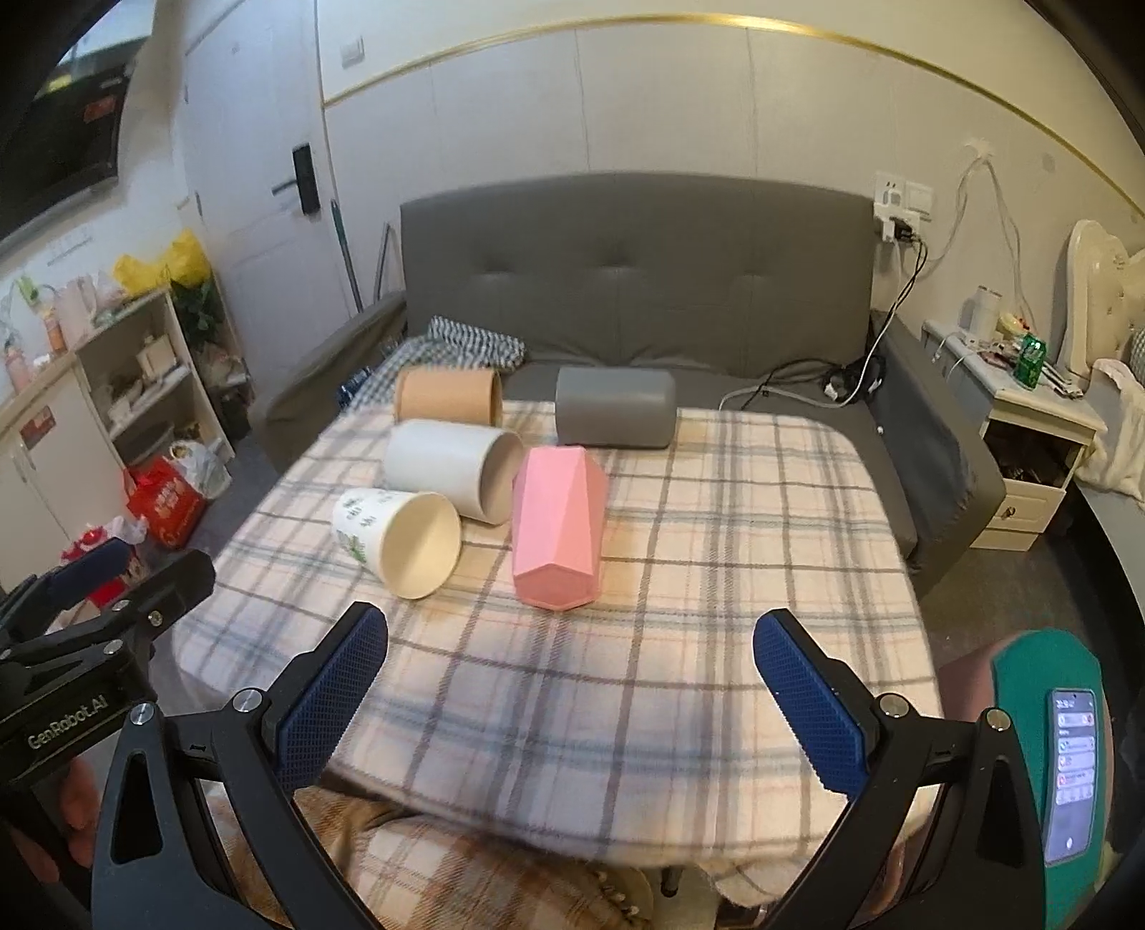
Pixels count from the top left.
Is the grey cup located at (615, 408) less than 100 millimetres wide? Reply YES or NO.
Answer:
YES.
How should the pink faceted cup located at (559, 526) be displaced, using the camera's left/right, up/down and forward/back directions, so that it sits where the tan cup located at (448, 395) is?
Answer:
Left by 100 millimetres, up by 100 millimetres, forward by 114 millimetres.
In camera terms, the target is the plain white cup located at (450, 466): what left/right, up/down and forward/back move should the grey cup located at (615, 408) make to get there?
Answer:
Left by 121 millimetres, down by 50 millimetres, back by 63 millimetres.
